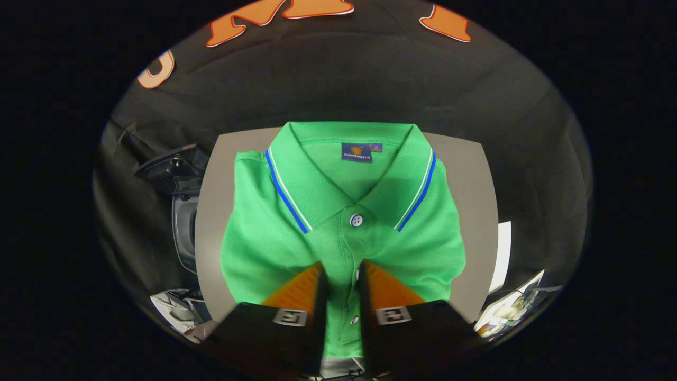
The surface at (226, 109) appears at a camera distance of 49.3 centimetres.
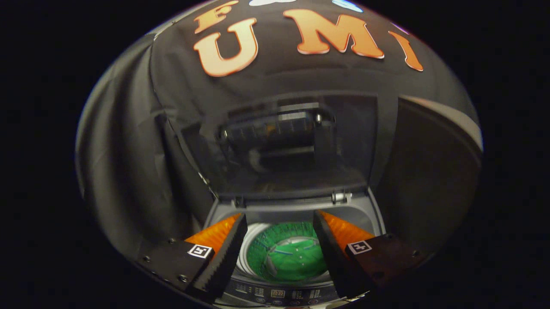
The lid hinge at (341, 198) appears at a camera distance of 26.2 centimetres.
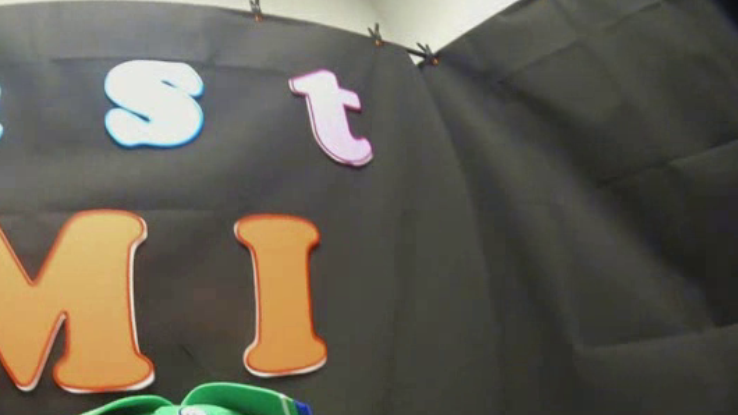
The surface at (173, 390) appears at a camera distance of 59.2 centimetres.
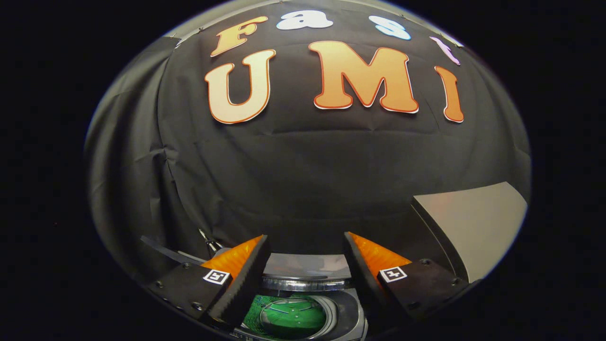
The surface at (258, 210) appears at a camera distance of 67.4 centimetres.
